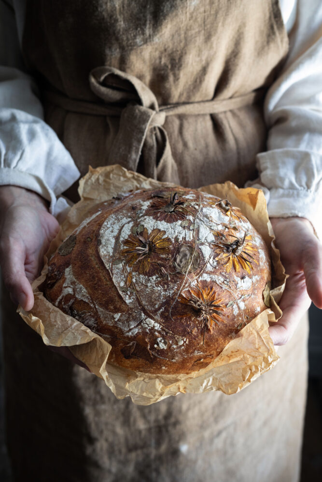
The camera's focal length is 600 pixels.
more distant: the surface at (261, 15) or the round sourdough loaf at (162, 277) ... surface at (261, 15)
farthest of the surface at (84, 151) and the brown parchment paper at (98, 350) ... surface at (84, 151)
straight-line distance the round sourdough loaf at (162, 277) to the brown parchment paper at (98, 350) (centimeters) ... 9.3
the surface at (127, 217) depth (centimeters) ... 62.0
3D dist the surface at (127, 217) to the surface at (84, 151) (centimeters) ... 15.9
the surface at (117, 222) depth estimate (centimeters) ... 61.8
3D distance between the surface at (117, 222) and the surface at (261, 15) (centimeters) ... 30.2
